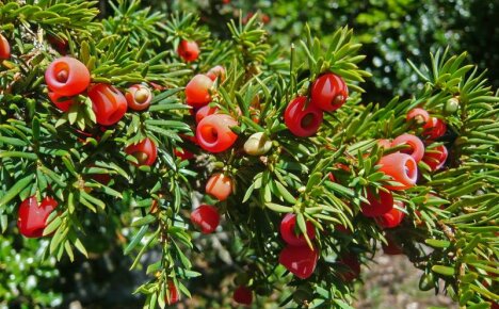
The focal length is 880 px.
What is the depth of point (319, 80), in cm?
21.8
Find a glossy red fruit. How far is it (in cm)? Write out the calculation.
Location: (67, 77)
Opposite edges: (45, 74), (90, 79)
Size in pixels = √((90 - 45)² + (79 - 74)²) = 45 px
True size ≈ 1.1 cm
Distance from the camera = focal length · true size / size in pixels = 880 · 1.1 / 45 = 21.5 cm
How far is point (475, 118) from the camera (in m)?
0.254
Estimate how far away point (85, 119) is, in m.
0.219
